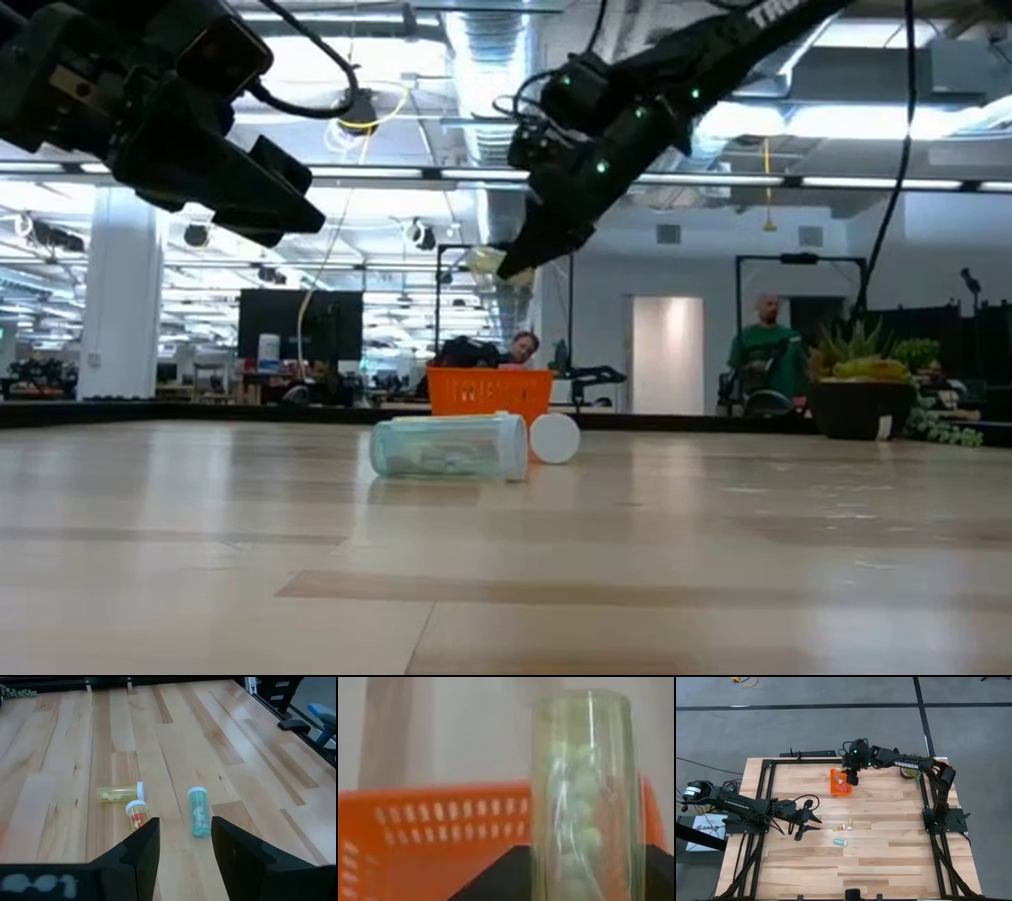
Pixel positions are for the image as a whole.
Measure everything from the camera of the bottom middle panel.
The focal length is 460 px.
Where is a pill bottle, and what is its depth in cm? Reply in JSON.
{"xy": [580, 832], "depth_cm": 10.2}
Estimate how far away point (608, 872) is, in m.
0.10
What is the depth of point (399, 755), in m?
0.28
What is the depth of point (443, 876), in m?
0.25
